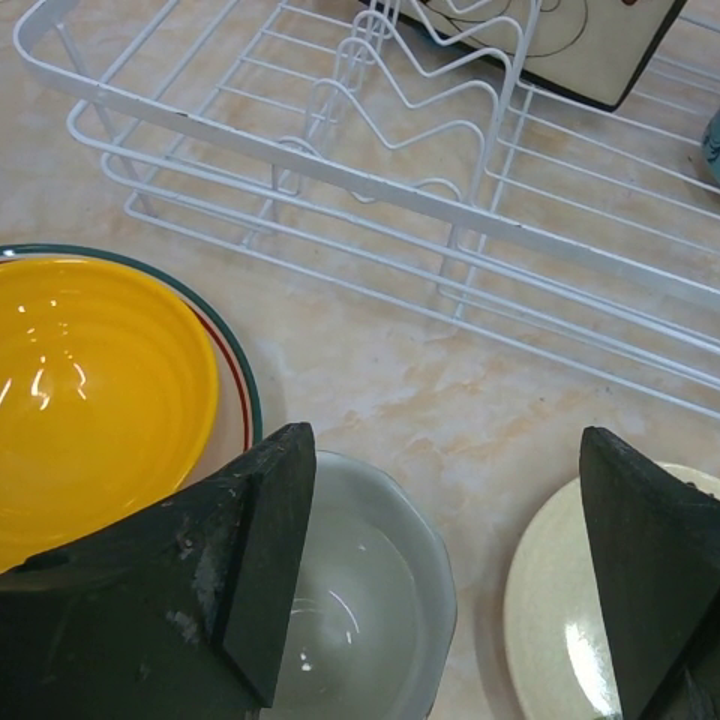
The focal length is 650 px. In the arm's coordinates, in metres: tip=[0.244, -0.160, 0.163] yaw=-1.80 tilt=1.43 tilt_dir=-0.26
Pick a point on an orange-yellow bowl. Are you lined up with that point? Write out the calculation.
Orange-yellow bowl: at (14, 405)
Spot straight below the gripper: (418, 498)
Error right in the image ≈ -0.147 m
Error up in the image ≈ 0.054 m
Image right, in the arm's axes = (cos(yaw), sin(yaw)) = (cos(-1.80), sin(-1.80)) = (-0.227, -0.974)
Image up, in the arm's axes = (-sin(yaw), cos(yaw)) = (0.974, -0.227)
Move = error right · image right + error up · image up = -0.147 · (-0.227, -0.974) + 0.054 · (0.974, -0.227) = (0.086, 0.131) m
Target = tip + move = (0.244, -0.160) + (0.086, 0.131) = (0.330, -0.029) m
Distance to move = √(0.086² + 0.131²) = 0.157 m
Lined up (within 0.02 m)? 0.157 ≥ 0.02, so no
